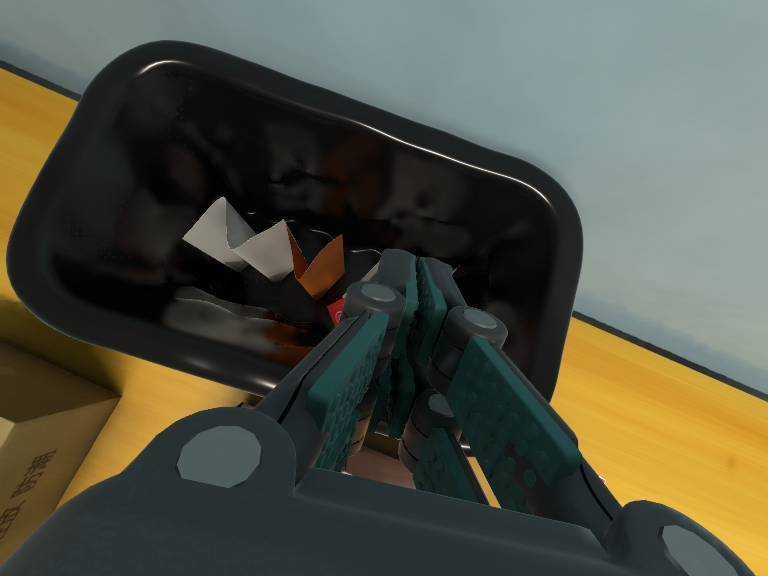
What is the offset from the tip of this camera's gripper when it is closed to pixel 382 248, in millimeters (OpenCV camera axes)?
(-8, -55, 206)

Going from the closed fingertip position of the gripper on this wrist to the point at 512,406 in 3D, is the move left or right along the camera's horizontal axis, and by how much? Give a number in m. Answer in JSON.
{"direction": "right", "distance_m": 0.018}

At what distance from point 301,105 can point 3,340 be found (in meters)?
0.362

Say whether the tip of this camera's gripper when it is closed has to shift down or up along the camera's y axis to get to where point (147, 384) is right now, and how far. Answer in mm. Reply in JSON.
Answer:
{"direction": "down", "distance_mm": 77}

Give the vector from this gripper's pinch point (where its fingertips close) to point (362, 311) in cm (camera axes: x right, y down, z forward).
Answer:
(-1.2, -1.0, -4.7)

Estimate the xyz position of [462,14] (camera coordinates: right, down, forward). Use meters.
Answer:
(0.034, -0.119, 0.146)

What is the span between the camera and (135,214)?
20.8cm

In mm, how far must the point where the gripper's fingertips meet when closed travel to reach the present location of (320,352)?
66

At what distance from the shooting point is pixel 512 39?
0.486 feet

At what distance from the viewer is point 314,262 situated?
8.59 inches

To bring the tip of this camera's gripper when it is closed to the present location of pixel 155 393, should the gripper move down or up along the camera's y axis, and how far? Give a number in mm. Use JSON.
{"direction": "down", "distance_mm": 85}

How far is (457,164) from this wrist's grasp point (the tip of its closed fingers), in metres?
0.124

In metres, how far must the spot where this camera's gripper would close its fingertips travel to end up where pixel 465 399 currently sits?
0.052

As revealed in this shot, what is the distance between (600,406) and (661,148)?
292 millimetres

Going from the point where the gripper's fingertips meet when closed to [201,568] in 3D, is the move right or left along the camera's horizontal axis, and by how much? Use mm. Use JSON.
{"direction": "left", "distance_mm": 20}

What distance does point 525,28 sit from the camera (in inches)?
5.58

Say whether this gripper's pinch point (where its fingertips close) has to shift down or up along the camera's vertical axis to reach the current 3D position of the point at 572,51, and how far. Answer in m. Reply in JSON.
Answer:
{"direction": "up", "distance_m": 0.116}

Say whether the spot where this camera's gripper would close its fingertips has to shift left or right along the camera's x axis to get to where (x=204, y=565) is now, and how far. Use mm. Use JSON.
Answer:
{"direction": "left", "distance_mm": 20}

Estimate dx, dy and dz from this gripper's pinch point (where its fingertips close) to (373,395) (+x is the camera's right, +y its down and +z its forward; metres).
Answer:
(-0.009, 0.015, -0.032)

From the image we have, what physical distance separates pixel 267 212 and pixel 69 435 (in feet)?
0.811
